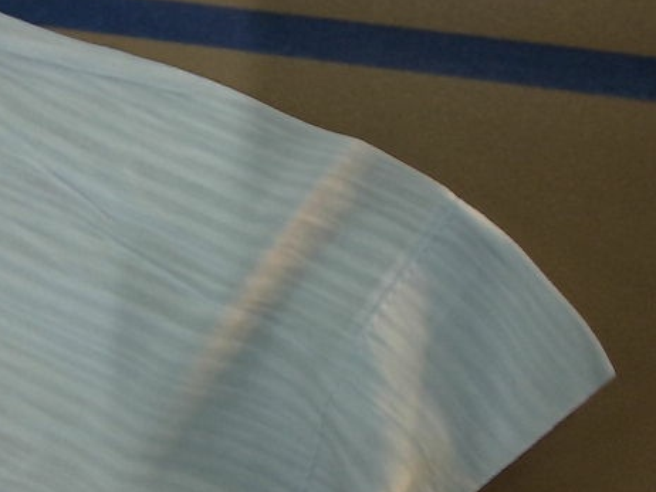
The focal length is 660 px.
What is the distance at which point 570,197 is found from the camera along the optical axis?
157 millimetres

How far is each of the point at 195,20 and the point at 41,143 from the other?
49mm

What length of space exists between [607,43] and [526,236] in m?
0.05

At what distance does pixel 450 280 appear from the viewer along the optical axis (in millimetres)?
156

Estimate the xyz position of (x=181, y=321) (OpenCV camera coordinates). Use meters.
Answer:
(-0.036, 0.018, 0.160)

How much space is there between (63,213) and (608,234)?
0.434 feet

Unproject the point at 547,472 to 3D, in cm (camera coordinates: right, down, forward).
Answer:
(5.2, 5.4, 16.1)

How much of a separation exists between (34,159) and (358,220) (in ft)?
0.27

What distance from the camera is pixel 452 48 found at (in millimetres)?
155

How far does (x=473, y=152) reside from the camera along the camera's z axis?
0.16 meters

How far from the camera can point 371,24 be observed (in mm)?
156

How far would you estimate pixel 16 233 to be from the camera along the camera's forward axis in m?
0.16

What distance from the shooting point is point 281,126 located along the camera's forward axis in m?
0.16

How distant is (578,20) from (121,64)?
0.362 ft

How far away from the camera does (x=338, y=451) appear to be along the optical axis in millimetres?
158

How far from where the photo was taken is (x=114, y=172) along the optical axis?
0.525 feet

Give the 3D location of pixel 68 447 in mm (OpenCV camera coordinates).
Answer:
(-64, 50, 163)
